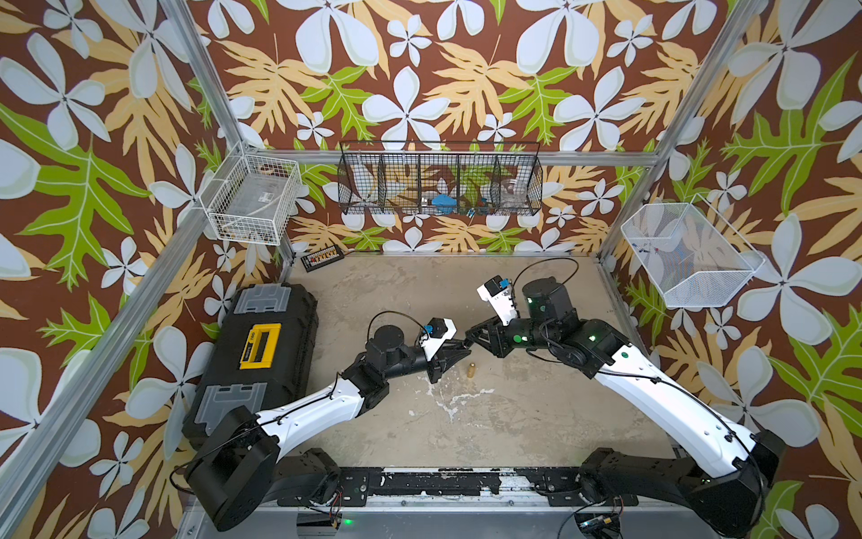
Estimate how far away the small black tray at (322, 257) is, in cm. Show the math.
True span ≈ 14.2 cm
Edge pixels: (303, 264), (341, 250)
Span in the image = √((341 − 303)² + (264 − 250)²) = 40 px
Focal length ≈ 330 px
Distance = focal length × true span / span in the image = 330 × 14.2 / 40 = 117.2 cm
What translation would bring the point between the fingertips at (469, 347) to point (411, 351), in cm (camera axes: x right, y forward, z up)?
-12.5, -5.2, 0.2
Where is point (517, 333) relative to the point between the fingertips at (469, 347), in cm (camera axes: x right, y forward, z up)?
7.4, -12.2, 5.0
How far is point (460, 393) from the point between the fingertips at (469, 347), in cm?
23.7
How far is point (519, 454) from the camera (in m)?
0.810
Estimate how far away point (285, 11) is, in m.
0.704
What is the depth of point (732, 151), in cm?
72.9
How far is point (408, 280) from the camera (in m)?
1.162
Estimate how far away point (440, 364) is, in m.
0.662
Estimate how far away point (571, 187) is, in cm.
104.9
